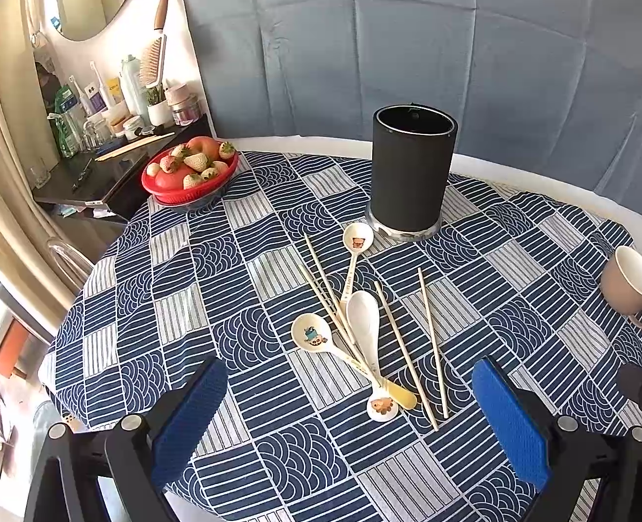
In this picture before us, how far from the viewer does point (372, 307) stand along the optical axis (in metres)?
0.33

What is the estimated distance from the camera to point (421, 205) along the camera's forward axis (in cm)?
37.7

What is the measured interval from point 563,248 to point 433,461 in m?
0.39

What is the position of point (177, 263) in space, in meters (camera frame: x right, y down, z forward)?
(-0.218, 0.002, 0.425)

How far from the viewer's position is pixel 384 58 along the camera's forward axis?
45.4 centimetres

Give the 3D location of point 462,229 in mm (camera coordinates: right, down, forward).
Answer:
(213, -49, 424)

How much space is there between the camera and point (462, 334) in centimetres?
31.6

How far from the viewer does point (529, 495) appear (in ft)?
0.59

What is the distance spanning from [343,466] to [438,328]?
18.5cm

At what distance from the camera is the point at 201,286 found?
1.299 feet

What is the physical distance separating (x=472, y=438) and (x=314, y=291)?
247 millimetres

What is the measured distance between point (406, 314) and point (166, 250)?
37.7cm

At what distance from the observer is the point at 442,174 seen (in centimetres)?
35.1

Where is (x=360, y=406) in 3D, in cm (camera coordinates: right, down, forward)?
(3.7, 14.4, 27.7)

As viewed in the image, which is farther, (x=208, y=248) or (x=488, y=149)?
(x=488, y=149)

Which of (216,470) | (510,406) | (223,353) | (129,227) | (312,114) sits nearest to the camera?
(510,406)

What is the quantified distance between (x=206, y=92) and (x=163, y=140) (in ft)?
0.51

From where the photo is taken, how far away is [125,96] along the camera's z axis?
0.62 metres

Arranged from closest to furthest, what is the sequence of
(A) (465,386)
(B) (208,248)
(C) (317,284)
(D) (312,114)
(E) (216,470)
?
(E) (216,470), (A) (465,386), (C) (317,284), (B) (208,248), (D) (312,114)

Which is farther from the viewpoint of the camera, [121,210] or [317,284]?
[121,210]

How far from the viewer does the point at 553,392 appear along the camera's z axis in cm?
24.8

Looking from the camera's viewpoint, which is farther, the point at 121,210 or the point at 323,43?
the point at 121,210

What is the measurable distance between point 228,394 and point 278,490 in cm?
11.6
